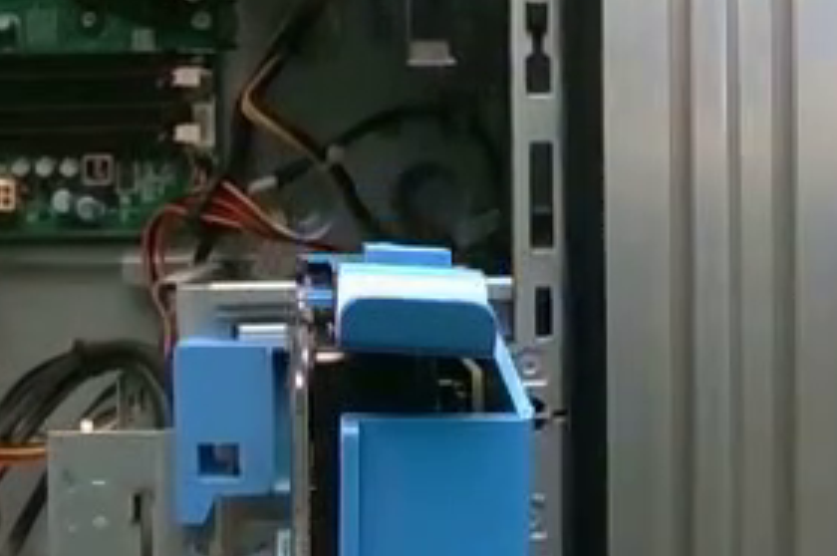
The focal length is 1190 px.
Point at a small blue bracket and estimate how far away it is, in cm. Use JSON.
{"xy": [228, 434], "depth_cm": 29.5}
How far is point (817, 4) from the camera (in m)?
0.460
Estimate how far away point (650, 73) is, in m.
0.461
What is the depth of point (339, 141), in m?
0.455
